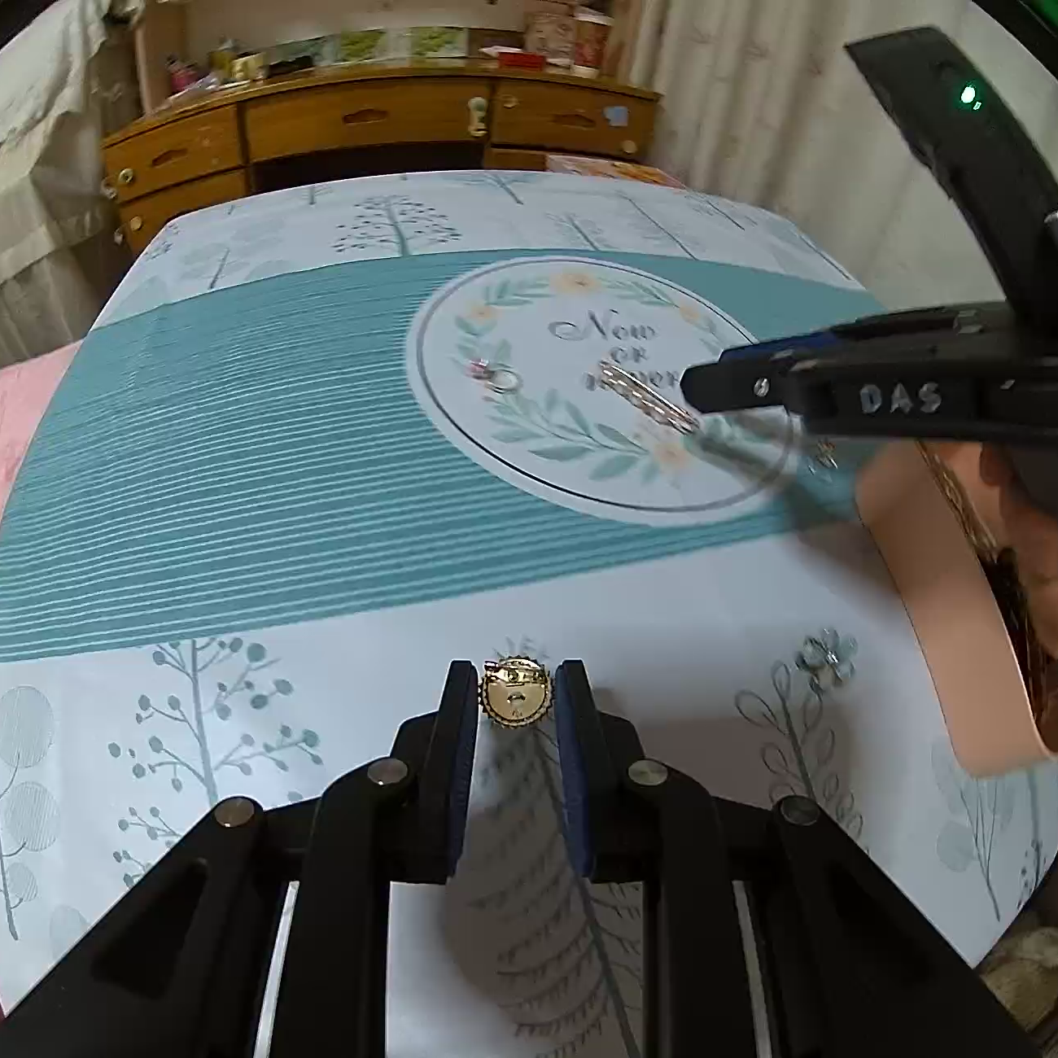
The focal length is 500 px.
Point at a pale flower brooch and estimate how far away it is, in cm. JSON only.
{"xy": [826, 652], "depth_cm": 16.0}
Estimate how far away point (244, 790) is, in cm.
12.1
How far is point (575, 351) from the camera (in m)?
0.23
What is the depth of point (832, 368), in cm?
9.1
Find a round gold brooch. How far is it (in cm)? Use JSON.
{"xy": [515, 702], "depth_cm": 12.5}
